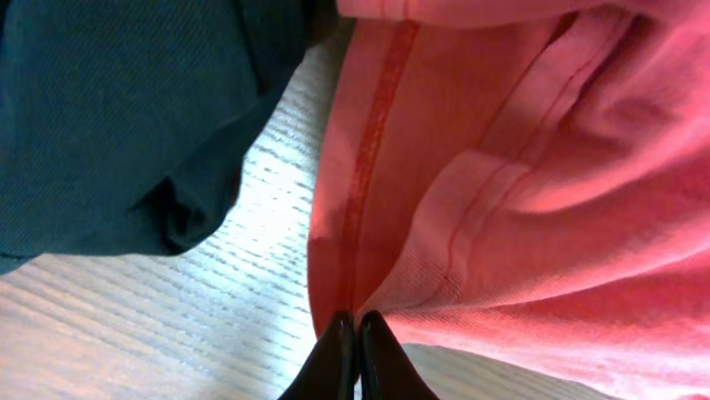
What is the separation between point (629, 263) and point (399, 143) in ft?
0.28

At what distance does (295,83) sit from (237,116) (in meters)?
0.02

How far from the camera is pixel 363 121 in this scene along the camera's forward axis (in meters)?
0.11

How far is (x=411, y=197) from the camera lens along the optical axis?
0.12 metres

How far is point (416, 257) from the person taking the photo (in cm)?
11.6

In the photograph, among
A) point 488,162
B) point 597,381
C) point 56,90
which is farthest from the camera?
point 597,381

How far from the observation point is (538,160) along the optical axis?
0.368ft

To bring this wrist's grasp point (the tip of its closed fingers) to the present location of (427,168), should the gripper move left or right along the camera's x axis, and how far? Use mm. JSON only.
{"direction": "right", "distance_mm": 23}

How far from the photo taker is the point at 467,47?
10.3 cm

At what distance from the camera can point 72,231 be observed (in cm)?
10.5

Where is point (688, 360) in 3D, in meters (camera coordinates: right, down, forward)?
(0.127, 0.061, 0.137)

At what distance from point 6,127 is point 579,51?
6.19 inches

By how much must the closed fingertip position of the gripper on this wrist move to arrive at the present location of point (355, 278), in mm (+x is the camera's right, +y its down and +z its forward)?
(0, -8, 26)

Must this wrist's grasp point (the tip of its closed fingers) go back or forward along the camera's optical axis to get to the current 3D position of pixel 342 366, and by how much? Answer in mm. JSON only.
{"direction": "back", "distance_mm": 30}

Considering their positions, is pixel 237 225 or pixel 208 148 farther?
pixel 237 225

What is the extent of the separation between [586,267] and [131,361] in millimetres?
179

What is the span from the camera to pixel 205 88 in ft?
0.29

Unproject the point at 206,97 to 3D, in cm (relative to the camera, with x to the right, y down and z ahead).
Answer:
(-3.8, -2.6, 8.9)

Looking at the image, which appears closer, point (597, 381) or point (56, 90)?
point (56, 90)

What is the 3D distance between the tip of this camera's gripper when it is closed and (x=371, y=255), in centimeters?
3.0

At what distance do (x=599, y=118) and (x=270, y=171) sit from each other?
10.3 centimetres

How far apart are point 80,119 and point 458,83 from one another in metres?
0.10

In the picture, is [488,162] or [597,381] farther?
[597,381]

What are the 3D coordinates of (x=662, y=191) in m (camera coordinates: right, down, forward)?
(0.096, -0.003, 0.113)

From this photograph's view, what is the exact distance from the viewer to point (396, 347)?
0.07 meters

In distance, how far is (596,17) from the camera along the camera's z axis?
0.322 feet

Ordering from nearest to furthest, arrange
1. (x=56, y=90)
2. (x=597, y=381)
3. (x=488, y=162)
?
(x=56, y=90)
(x=488, y=162)
(x=597, y=381)
